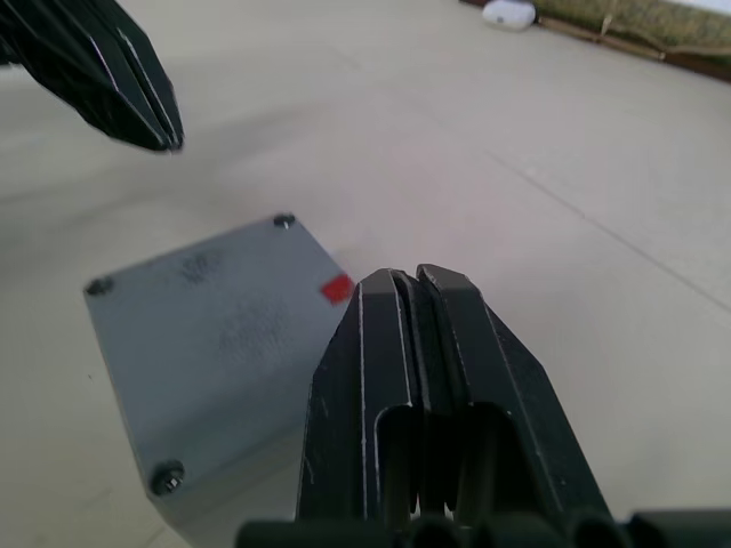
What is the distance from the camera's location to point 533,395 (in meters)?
0.060

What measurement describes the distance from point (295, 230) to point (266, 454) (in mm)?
79

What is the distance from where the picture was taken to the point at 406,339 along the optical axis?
0.067 metres

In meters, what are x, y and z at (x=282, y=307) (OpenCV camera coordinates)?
(-0.024, 0.011, 0.128)

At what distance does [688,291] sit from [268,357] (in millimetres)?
214

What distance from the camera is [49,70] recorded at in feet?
0.419

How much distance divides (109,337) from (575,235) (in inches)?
9.00

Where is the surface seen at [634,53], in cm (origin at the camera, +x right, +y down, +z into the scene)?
(28.8, -23.3, 47.2)

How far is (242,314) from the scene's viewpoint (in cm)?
12.6

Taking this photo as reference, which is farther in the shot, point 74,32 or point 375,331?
point 74,32

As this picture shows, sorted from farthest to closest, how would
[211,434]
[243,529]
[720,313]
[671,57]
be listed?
[671,57]
[720,313]
[211,434]
[243,529]

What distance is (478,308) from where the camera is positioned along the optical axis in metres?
0.070

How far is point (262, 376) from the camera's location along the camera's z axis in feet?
0.364

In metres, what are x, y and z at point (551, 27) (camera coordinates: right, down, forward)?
(0.222, -0.290, 0.528)

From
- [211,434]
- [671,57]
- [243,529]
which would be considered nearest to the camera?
[243,529]

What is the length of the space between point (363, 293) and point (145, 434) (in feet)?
0.207

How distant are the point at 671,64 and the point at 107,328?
0.562 meters

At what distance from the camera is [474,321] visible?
2.67 inches

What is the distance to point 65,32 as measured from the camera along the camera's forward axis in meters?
0.123

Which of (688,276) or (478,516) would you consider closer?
(478,516)

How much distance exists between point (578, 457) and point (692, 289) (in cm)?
21.5

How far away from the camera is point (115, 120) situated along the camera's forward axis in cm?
12.7

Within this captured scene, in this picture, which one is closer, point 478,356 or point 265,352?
point 478,356
